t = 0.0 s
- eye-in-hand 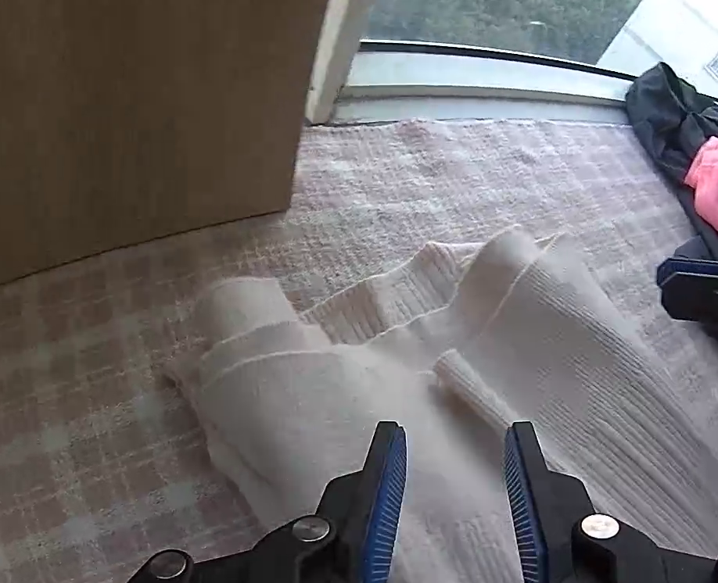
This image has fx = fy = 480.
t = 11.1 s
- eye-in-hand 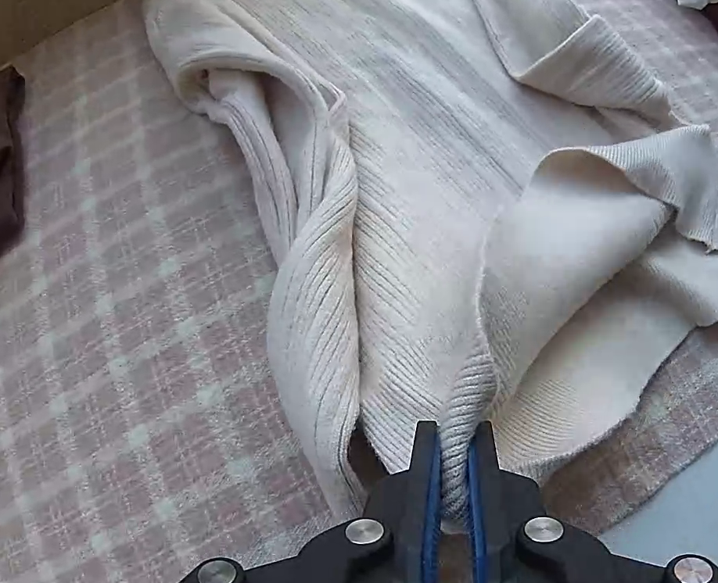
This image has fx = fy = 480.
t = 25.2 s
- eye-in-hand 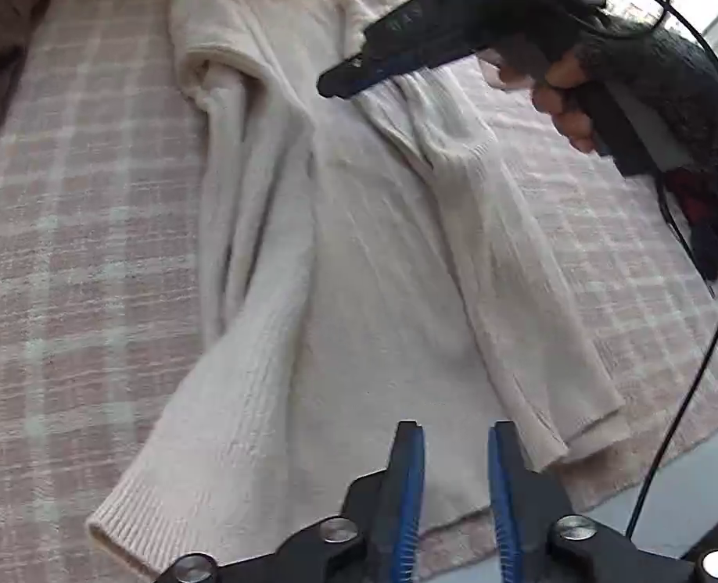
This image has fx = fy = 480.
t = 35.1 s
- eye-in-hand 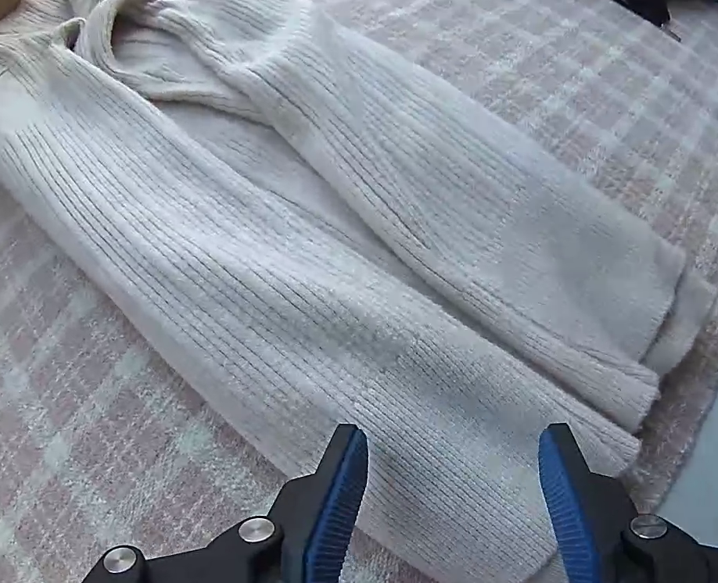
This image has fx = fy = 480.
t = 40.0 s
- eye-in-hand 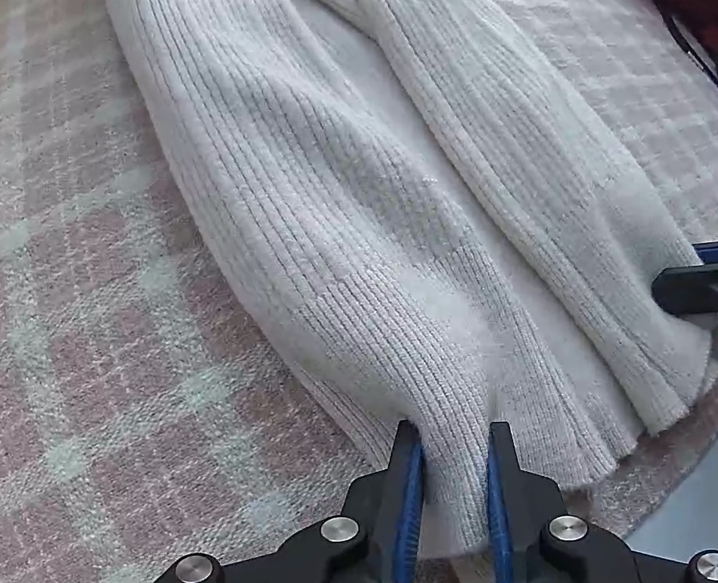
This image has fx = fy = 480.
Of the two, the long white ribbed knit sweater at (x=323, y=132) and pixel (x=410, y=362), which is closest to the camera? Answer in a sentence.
Pixel (x=410, y=362) is closer to the camera.
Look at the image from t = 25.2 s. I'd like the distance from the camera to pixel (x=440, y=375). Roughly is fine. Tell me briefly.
Maybe 269mm.
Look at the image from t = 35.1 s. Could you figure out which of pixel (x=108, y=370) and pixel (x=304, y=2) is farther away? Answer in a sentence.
Pixel (x=304, y=2) is further.
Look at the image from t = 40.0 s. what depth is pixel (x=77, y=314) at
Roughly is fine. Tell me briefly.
124mm.
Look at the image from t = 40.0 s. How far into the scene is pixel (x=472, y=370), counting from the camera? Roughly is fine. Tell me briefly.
Approximately 120mm.
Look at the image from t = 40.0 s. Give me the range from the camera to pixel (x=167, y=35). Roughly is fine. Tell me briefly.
Roughly 151mm.
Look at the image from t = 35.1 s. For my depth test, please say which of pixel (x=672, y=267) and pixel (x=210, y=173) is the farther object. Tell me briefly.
Looks like pixel (x=210, y=173).
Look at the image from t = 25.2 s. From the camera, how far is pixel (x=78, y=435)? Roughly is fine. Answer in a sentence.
It's 199mm away.
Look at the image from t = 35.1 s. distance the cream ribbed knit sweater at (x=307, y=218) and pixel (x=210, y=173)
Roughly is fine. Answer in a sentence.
They're about 47mm apart.
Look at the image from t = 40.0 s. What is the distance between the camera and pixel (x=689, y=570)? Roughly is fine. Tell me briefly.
Roughly 53mm.
